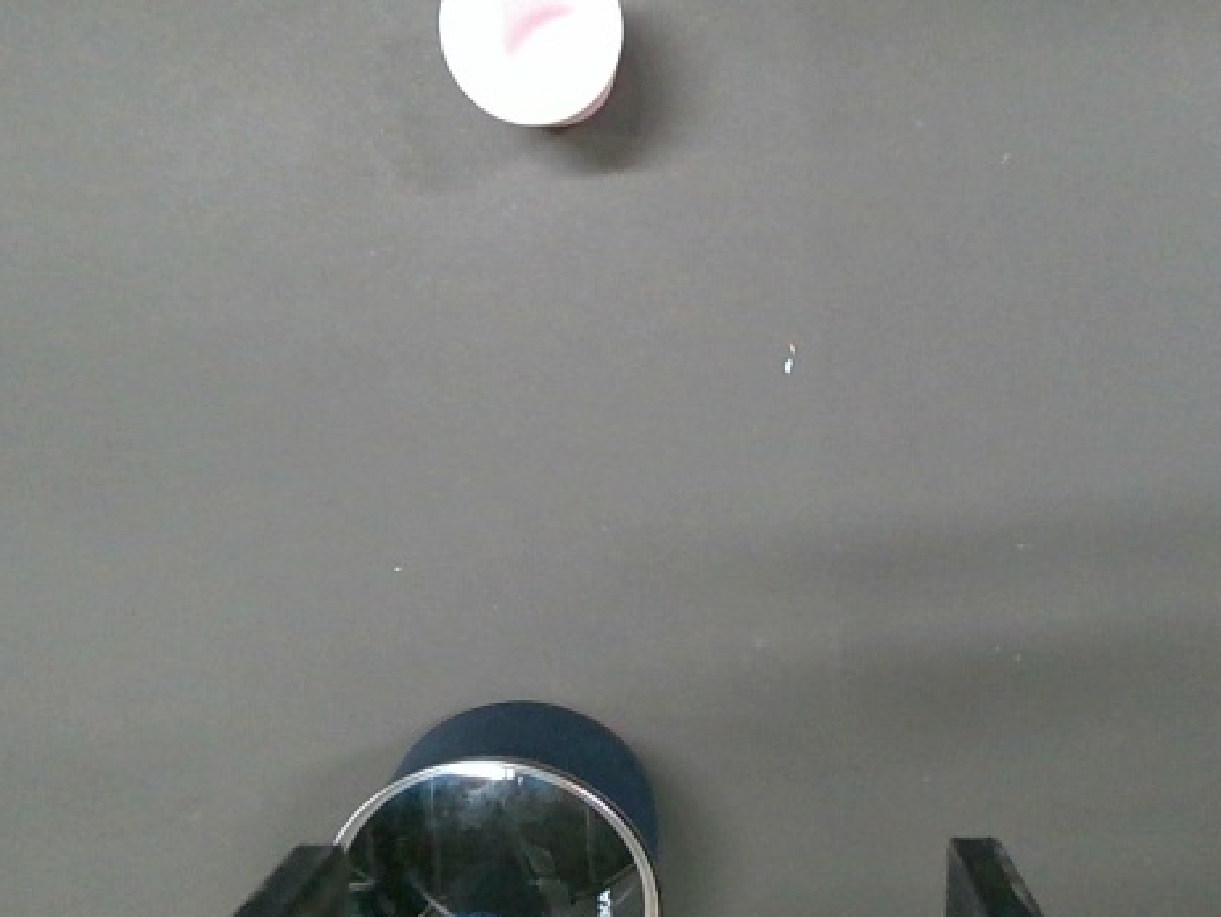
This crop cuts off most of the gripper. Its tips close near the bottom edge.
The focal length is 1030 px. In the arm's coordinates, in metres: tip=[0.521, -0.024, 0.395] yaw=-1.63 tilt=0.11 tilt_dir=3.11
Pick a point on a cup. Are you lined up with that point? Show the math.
Cup: pixel (529, 9)
Spot straight below the gripper: (695, 494)
Offset right in the picture ≈ -0.065 m
Offset up in the picture ≈ 0.226 m
Picture right, in the arm's axes = (cos(yaw), sin(yaw)) = (cos(-1.63), sin(-1.63)) = (-0.059, -0.998)
Picture up, in the arm's axes = (-sin(yaw), cos(yaw)) = (0.998, -0.059)
Move = offset right × picture right + offset up × picture up = -0.065 × (-0.059, -0.998) + 0.226 × (0.998, -0.059) = (0.229, 0.052) m
New position = tip + move = (0.521, -0.024) + (0.229, 0.052) = (0.750, 0.028) m
Distance to move = √(0.229² + 0.052²) = 0.235 m
Lined up (within 0.02 m)? 0.235 ≥ 0.02, so no
